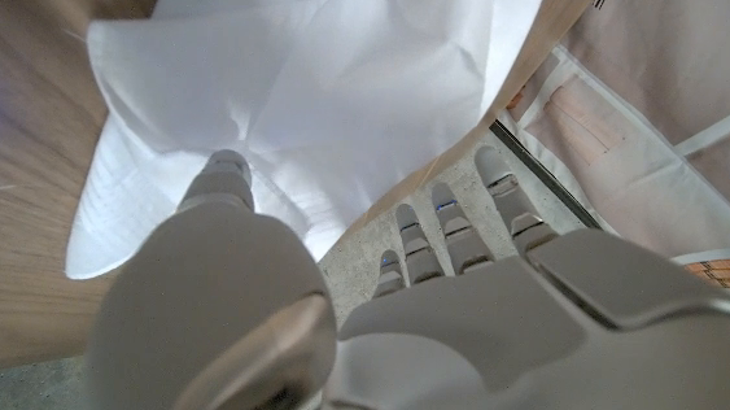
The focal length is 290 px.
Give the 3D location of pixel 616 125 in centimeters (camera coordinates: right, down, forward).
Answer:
(40.8, -11.9, 46.5)

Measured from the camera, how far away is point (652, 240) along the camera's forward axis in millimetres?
510

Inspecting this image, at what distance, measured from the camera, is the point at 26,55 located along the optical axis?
0.10 m

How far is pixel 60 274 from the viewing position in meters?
0.19

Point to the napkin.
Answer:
(310,94)

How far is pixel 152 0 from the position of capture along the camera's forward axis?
105 mm

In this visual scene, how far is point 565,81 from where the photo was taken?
0.50m

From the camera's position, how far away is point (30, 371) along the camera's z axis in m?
0.49

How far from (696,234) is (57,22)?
718mm

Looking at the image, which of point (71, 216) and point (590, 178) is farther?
point (590, 178)

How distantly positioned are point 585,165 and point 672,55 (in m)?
0.21

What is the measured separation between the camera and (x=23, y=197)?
13.5 centimetres

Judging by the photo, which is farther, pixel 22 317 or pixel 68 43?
pixel 22 317

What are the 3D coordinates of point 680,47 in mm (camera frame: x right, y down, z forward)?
(395, -181, 358)

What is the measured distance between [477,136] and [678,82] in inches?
13.38

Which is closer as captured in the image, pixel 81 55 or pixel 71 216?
pixel 81 55

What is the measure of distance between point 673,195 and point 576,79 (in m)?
0.22

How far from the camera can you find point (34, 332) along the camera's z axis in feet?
0.75
